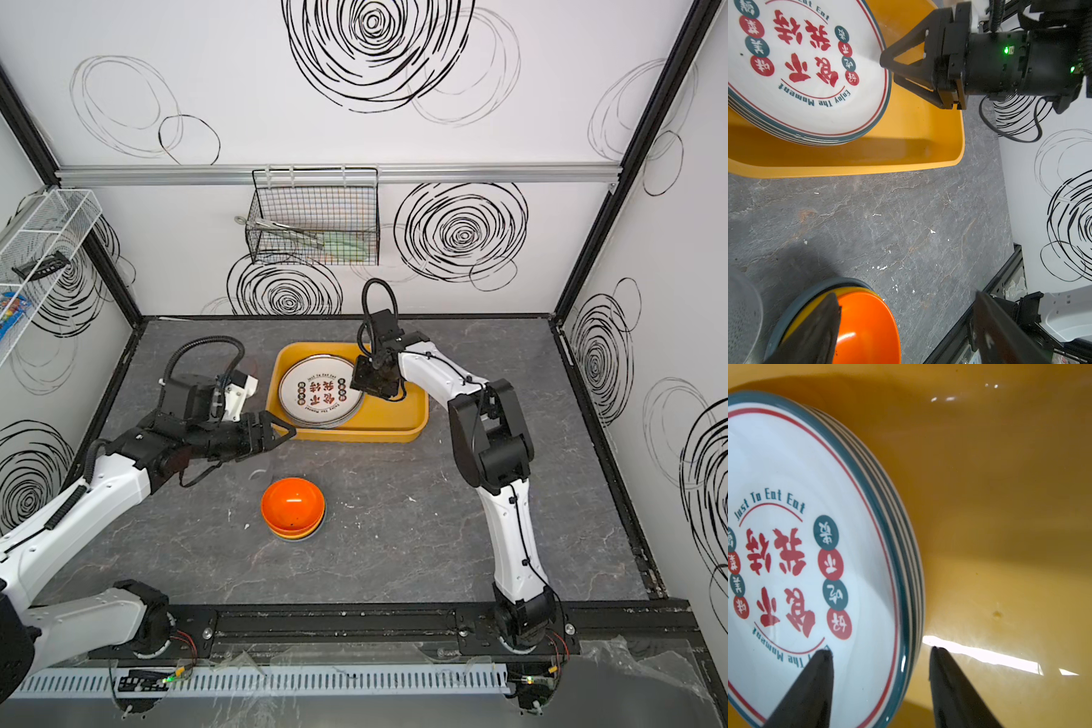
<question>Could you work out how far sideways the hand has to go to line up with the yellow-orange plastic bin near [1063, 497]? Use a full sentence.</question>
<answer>To be in line with the yellow-orange plastic bin near [1063, 497], the fingertips should slide 80 mm to the right.</answer>
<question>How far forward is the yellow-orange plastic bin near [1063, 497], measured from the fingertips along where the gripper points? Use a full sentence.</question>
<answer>Along where the gripper points, the separation between its tips and the yellow-orange plastic bin near [1063, 497] is 34 mm.</answer>
